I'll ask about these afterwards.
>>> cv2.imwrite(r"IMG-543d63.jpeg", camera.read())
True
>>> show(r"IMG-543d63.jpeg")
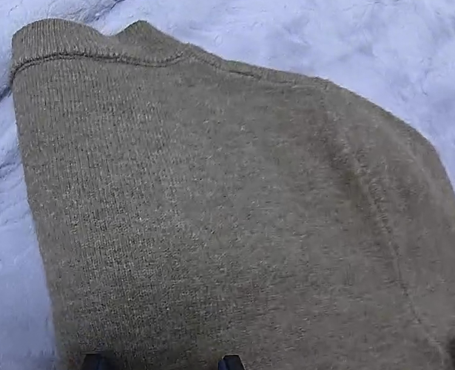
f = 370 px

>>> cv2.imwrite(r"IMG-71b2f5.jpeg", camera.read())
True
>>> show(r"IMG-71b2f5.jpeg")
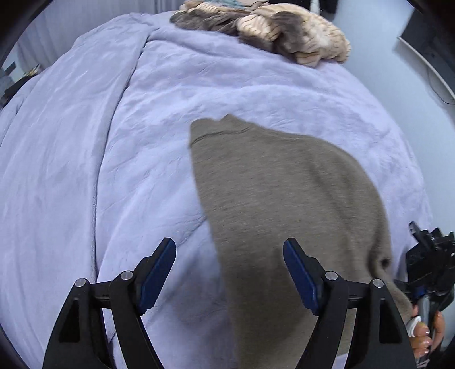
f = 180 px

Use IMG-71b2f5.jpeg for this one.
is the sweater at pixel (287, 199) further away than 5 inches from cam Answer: Yes
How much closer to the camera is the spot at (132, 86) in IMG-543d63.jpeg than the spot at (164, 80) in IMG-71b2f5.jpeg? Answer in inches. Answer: 4.7 inches
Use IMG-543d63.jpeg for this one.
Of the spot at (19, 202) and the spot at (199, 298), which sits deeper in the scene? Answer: The spot at (19, 202)
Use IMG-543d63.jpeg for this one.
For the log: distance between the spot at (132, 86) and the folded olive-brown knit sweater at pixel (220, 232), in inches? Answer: 2.8 inches
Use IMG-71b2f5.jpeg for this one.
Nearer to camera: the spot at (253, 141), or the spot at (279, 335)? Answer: The spot at (279, 335)
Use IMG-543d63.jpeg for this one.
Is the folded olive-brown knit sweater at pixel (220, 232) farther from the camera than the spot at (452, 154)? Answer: No
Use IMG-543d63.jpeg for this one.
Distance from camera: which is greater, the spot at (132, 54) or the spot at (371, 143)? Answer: The spot at (371, 143)
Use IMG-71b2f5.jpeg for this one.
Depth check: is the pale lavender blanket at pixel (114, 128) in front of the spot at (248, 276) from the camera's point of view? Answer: No
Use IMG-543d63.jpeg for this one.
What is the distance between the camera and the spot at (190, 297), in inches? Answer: 4.9 inches
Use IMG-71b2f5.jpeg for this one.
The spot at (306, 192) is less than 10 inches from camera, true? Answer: Yes
